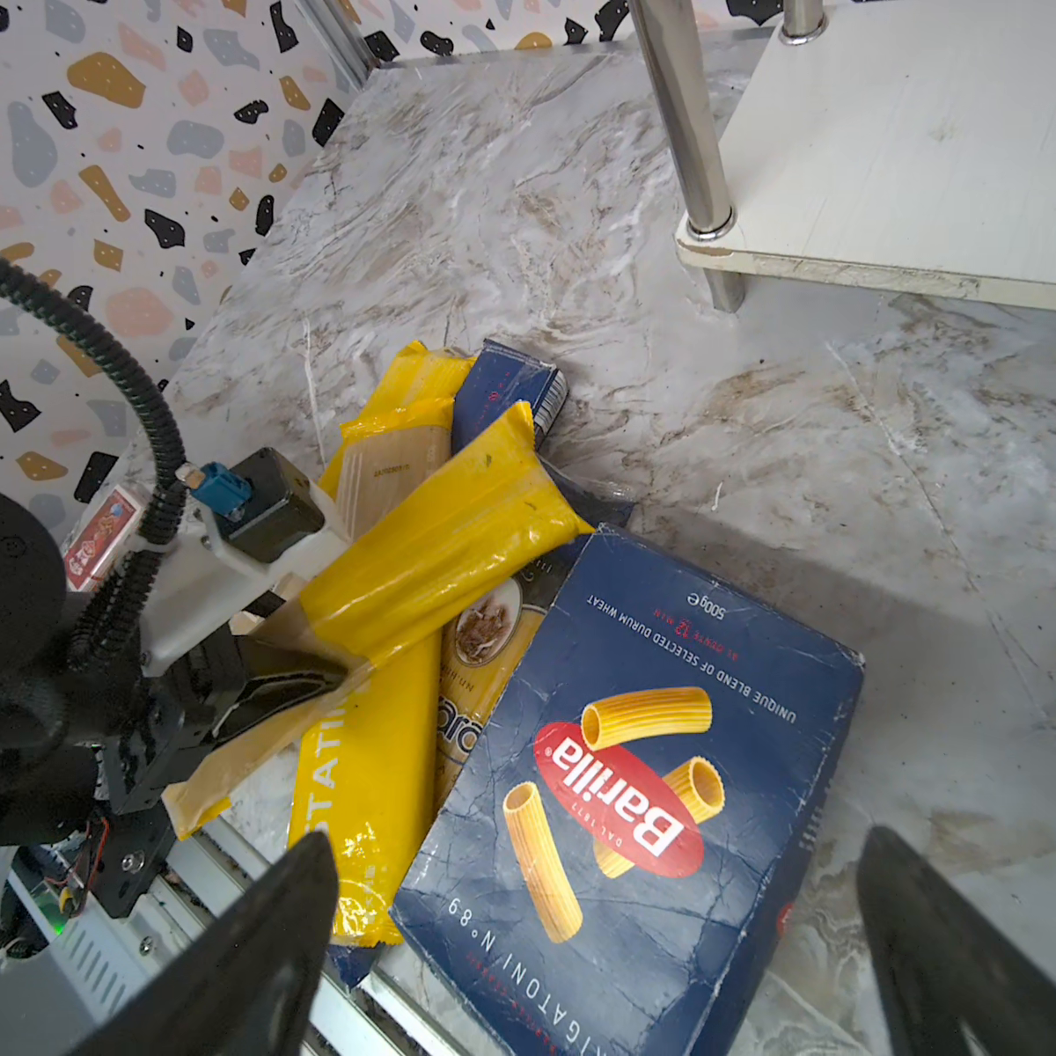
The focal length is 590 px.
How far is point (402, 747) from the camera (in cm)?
32.2
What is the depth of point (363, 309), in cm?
56.8
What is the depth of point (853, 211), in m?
0.329
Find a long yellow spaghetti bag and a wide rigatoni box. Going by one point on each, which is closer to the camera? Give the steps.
Long yellow spaghetti bag: pixel (484, 515), depth ≈ 33.1 cm
Wide rigatoni box: pixel (607, 870), depth ≈ 24.8 cm
Depths: 24.8 < 33.1
Answer: wide rigatoni box
